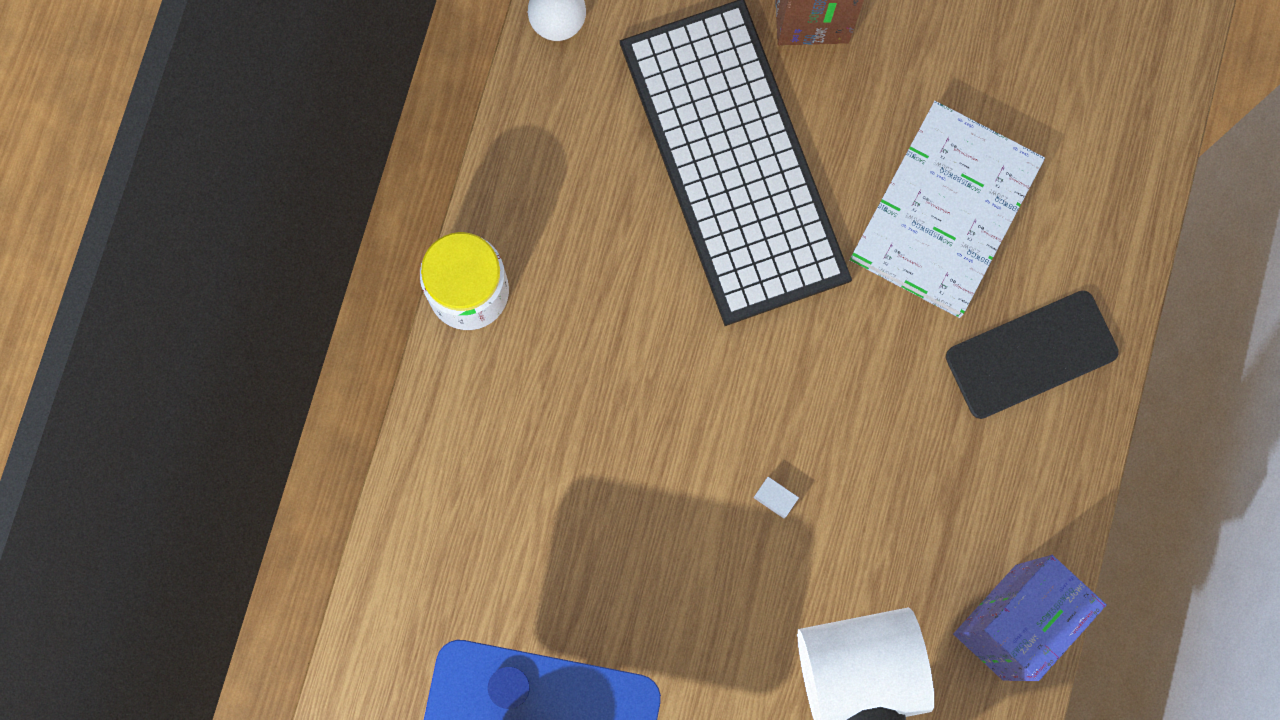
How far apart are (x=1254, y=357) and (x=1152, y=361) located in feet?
1.448

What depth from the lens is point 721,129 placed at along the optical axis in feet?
6.026

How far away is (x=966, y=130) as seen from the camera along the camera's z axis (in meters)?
1.833

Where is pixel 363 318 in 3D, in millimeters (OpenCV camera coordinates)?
(-364, -55, 2490)

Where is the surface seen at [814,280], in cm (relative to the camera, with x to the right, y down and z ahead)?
(16.7, -7.6, 181.3)

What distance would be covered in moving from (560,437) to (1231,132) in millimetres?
991

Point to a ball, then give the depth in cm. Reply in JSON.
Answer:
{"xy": [556, 17], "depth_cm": 181.7}

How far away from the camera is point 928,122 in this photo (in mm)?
1834

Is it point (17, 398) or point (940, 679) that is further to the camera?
point (17, 398)

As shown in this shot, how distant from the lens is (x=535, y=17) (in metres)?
1.825

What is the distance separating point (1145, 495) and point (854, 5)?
2.541 ft

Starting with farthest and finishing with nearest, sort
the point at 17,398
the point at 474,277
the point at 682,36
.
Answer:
the point at 17,398 → the point at 682,36 → the point at 474,277

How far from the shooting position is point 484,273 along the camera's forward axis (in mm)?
1728

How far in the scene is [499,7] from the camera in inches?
100.84

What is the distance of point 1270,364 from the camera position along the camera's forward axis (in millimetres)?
1866

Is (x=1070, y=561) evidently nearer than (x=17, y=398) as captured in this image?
Yes

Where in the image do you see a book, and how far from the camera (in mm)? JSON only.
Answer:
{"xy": [947, 209], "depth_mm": 1820}

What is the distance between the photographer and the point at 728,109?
1.843 meters

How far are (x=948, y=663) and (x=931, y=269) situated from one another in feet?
1.223
